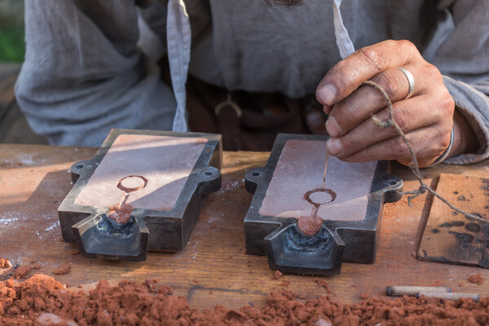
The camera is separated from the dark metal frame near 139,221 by 57 centimetres.
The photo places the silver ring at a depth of 60 centimetres.
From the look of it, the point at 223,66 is 82 centimetres from the camera.
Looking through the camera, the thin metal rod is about 61 centimetres away.
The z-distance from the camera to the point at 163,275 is 57 centimetres.
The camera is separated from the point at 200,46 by 83 centimetres.
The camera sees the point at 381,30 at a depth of 77 centimetres.
